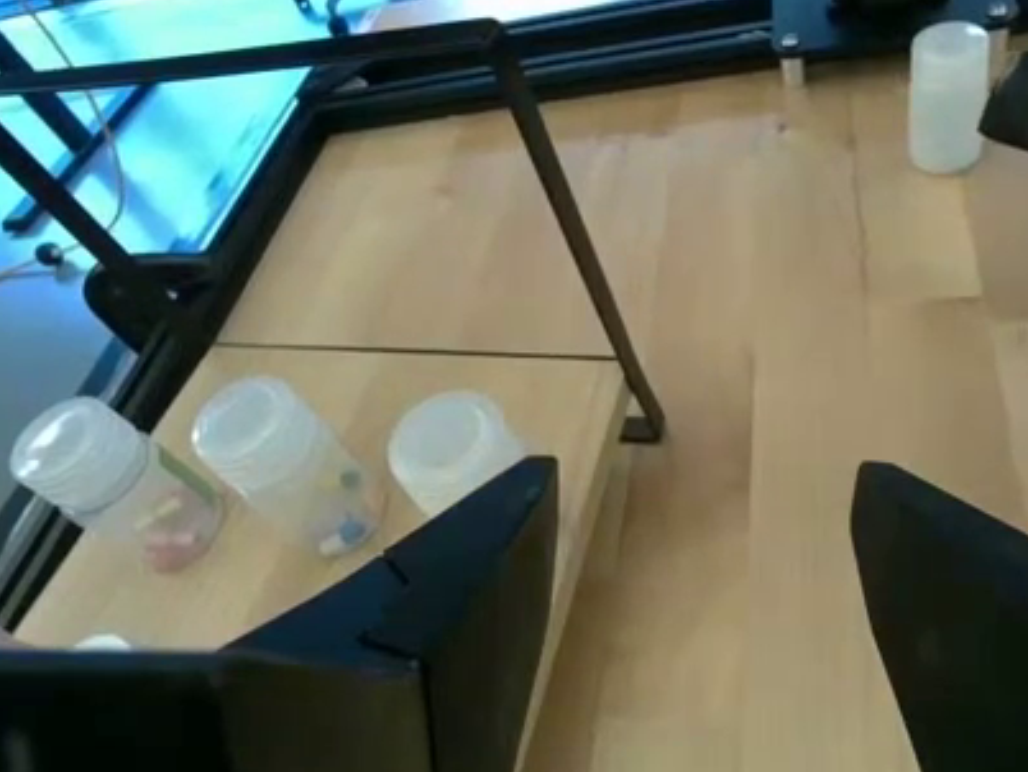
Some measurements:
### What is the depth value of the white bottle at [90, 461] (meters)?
Roughly 0.256 meters from the viewpoint.

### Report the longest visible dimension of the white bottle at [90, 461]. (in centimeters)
Roughly 6.7 centimeters.

